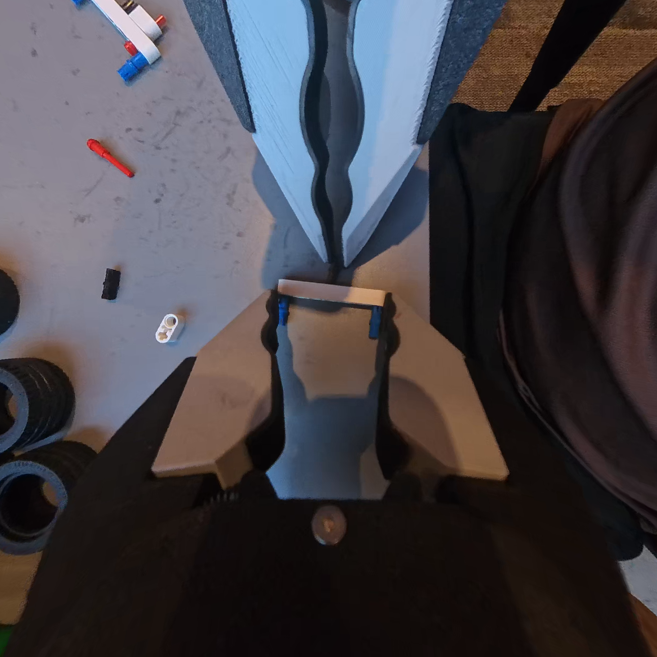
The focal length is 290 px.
In camera coordinates, the spot at (210, 210) has a depth of 6.1 inches.
The picture puts the spot at (445, 357) at a depth of 3.6 inches.
The Euclidean distance from the spot at (286, 37) to the spot at (445, 357) measures 4.2 inches.
